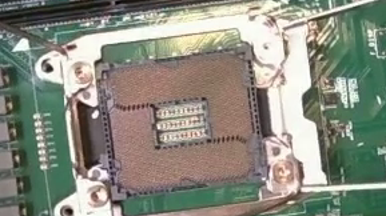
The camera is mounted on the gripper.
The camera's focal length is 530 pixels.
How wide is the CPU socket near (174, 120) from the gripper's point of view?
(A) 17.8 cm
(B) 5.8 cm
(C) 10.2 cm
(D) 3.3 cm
(B)
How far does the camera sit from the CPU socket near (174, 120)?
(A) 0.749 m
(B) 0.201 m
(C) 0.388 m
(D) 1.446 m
(B)
